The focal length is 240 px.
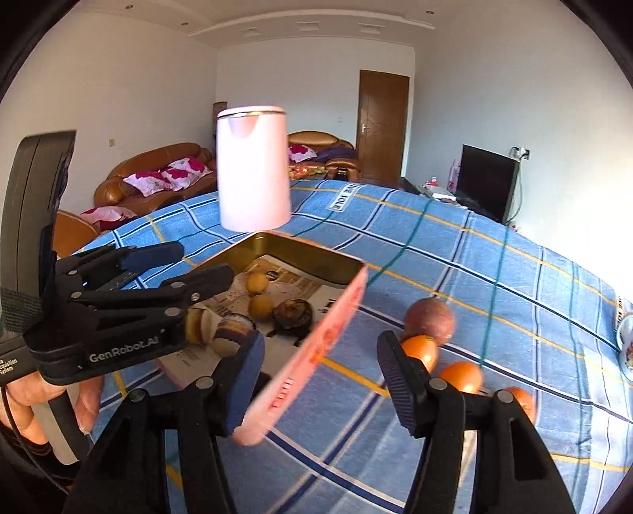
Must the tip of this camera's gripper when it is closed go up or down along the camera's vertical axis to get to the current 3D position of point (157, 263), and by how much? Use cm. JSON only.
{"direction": "up", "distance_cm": 4.3}

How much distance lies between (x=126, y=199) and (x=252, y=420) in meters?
2.38

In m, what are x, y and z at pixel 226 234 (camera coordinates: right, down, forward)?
(-0.161, -0.066, 0.396)

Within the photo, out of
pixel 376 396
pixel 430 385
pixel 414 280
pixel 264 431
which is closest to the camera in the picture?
pixel 430 385

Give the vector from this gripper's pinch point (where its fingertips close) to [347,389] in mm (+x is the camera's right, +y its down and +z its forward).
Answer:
(21, 55, 46)

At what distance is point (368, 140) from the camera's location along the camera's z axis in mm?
3758

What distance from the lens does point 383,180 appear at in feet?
13.35

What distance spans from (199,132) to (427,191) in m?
3.61

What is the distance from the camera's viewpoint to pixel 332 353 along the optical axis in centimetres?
20.5

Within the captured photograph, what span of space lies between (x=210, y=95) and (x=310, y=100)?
1.81 meters

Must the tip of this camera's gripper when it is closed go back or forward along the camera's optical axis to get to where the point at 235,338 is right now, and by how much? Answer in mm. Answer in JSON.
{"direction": "forward", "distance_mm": 46}

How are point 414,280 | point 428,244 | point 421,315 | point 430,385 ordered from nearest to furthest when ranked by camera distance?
point 430,385 < point 421,315 < point 414,280 < point 428,244

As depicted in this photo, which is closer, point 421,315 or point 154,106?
point 421,315

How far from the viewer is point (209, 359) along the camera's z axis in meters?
0.19

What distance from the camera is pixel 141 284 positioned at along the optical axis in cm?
27.1

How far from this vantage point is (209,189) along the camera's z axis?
2.26 meters

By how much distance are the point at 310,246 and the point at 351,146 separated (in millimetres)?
3787

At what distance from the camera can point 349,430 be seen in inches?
5.69

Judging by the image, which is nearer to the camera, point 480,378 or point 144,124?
point 480,378

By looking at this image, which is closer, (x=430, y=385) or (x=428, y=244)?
(x=430, y=385)

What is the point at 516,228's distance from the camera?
116.3 centimetres

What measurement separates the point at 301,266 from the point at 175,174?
8.420 ft

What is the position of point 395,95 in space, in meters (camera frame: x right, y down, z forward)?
(1.324, -3.060, 3.243)

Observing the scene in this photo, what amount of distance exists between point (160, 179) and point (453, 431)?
8.377ft

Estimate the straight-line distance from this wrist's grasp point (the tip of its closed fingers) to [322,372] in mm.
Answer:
75

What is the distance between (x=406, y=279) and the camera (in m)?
0.30

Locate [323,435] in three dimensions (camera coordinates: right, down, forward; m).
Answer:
(0.003, 0.114, 0.141)
